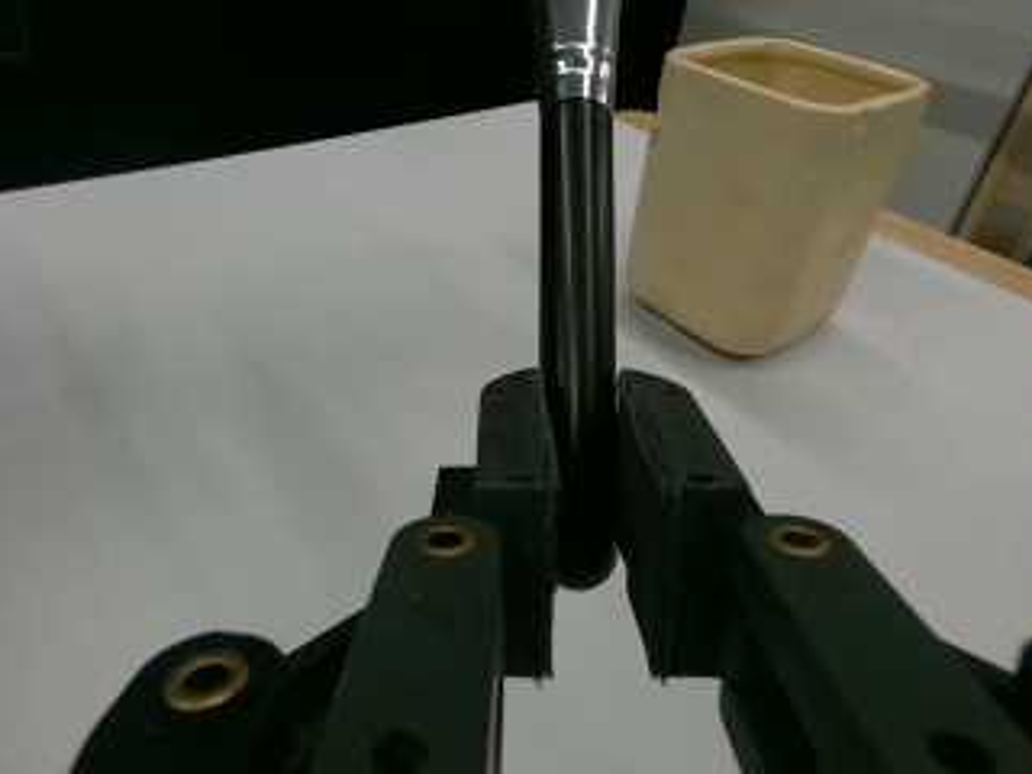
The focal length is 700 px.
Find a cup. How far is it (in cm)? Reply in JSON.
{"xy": [788, 120], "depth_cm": 23.8}
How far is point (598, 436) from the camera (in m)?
0.093
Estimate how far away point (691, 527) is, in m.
0.073
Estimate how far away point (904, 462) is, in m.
0.261
